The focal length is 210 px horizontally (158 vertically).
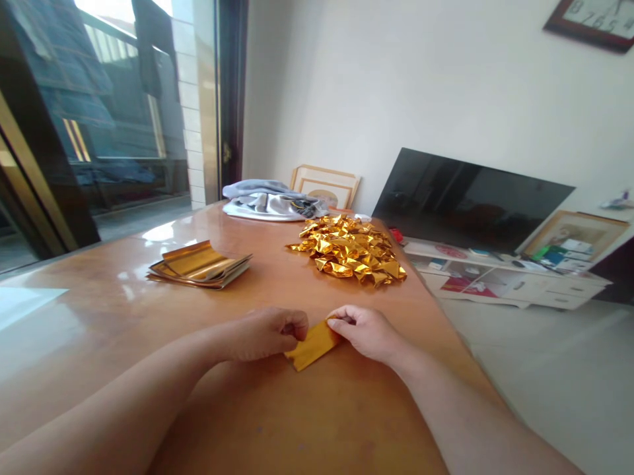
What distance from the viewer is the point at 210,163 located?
1.336m

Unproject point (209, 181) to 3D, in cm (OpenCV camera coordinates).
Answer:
(-65.3, -45.8, 141.1)

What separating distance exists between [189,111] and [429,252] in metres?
1.812

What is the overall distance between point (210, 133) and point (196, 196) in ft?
1.764

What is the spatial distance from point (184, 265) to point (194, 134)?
126.4 centimetres

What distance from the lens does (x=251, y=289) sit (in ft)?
1.482

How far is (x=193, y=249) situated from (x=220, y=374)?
0.331 meters

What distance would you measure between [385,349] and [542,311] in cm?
265.5

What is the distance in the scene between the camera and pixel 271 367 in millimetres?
284

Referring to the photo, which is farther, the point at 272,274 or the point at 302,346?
the point at 272,274

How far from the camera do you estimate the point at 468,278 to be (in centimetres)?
179.0

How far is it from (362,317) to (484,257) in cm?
175.4

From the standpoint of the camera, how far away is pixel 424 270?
148.4 centimetres

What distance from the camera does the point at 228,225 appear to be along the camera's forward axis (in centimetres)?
142.0

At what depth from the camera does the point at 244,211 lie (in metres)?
0.886

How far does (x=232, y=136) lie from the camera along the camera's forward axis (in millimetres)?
1274

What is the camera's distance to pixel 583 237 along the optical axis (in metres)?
1.706

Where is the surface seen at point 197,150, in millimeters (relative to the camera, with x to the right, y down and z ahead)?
(-685, -676, 1356)

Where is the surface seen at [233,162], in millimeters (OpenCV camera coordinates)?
(-488, -596, 1354)
